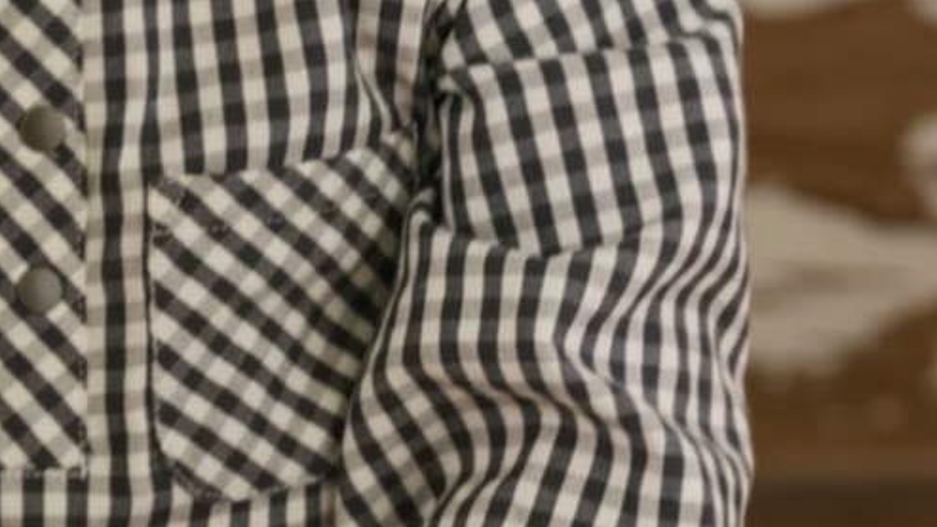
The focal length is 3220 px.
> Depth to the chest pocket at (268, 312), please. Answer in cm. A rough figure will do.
It's 73 cm away.
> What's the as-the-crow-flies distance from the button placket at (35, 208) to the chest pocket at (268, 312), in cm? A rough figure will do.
Just about 6 cm.
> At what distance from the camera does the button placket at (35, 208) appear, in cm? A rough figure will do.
The depth is 71 cm.
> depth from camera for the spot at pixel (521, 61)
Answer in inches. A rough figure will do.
Around 28 in.
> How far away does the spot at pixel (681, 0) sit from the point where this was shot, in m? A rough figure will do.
About 0.72 m.
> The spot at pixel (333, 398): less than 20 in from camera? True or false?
False.
